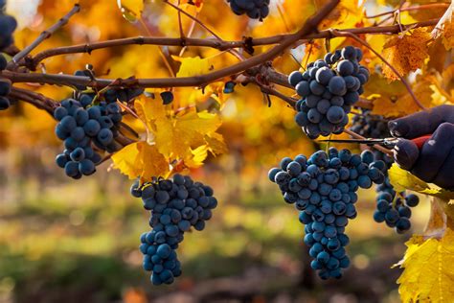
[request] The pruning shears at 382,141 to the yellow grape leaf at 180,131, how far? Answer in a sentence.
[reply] It's about 0.9 ft.
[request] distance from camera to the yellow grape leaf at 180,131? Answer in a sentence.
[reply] It's 4.0 ft away.
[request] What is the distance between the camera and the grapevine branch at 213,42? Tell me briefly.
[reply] Estimated at 4.1 ft.
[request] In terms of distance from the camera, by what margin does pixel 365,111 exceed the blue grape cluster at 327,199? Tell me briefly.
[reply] Roughly 0.9 ft.
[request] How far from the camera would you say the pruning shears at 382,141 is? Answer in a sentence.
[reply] I'd estimate 3.7 ft.
